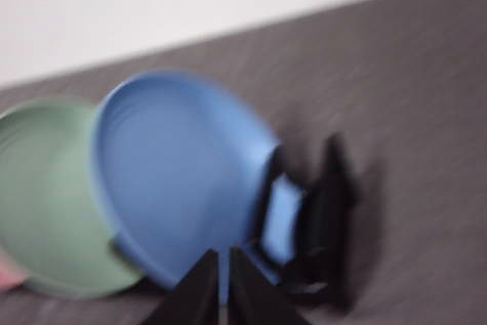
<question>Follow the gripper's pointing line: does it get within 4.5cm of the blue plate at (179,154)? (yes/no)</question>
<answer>no</answer>
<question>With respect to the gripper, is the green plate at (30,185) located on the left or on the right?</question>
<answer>left</answer>
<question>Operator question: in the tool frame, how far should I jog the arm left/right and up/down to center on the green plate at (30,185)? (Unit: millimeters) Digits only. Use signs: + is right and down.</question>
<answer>(-178, 111)</answer>
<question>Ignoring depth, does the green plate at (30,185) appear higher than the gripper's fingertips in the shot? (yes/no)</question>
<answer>yes</answer>
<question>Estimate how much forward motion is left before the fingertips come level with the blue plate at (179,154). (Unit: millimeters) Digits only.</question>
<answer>260</answer>
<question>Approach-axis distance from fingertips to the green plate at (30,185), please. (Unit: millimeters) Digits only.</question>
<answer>287</answer>
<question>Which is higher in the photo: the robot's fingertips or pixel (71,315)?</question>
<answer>the robot's fingertips</answer>
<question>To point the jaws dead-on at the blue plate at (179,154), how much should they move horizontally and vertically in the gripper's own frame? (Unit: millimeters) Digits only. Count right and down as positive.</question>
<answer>(-36, 70)</answer>
